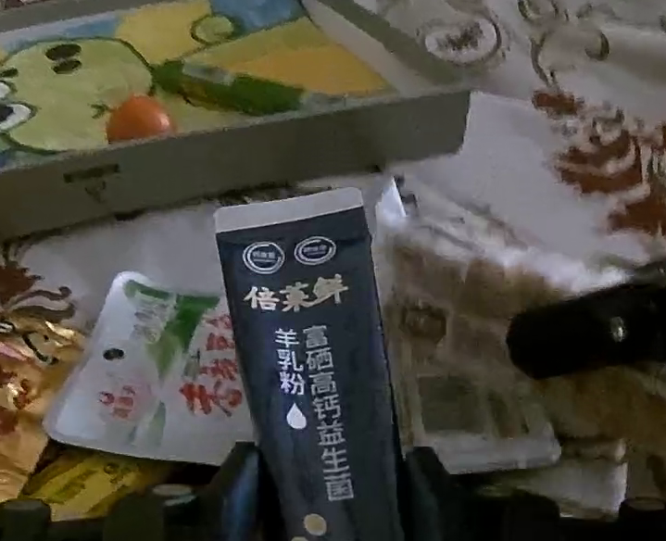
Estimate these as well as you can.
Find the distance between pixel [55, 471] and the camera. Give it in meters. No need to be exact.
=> 0.18
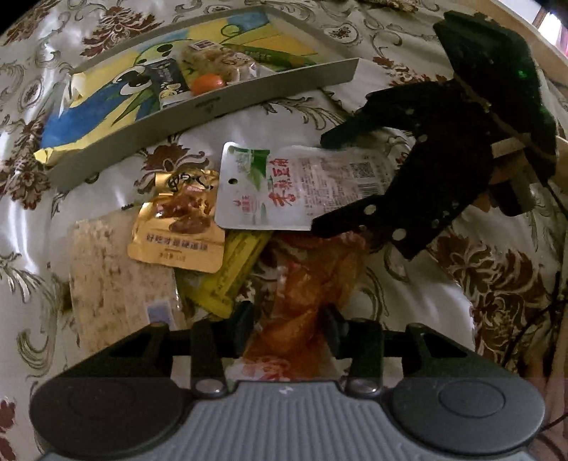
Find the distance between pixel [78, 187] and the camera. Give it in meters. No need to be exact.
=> 0.19
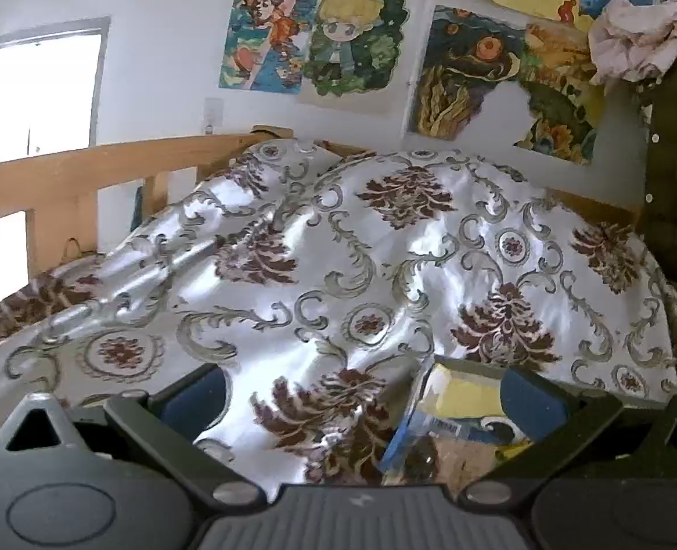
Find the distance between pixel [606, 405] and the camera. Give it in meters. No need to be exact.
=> 0.08
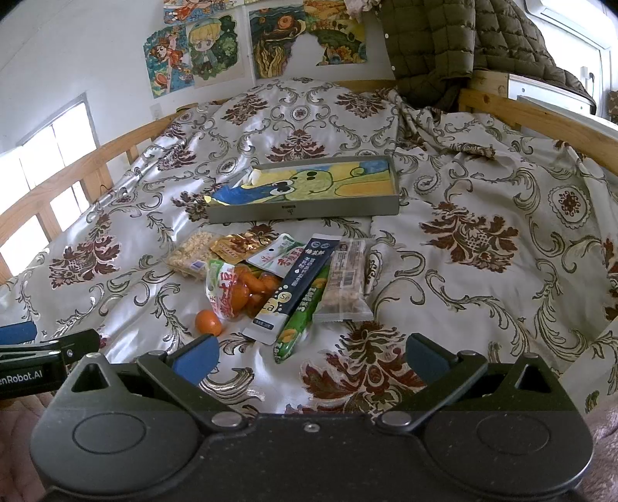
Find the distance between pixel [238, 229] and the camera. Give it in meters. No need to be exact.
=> 0.50
